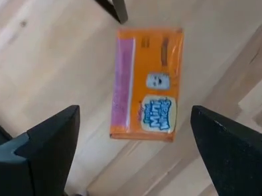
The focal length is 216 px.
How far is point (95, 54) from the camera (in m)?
0.258
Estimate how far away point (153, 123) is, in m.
0.130
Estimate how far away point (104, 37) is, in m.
0.256
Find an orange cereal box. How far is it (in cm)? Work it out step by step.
Location: (147, 83)
Opposite edges: (142, 139), (150, 29)
Apparent size = √((150 - 142)² + (139 - 29)²) = 110 px
True size ≈ 6.7 cm
Distance from the camera = focal length × true size / apparent size = 216 × 6.7 / 110 = 13.2 cm
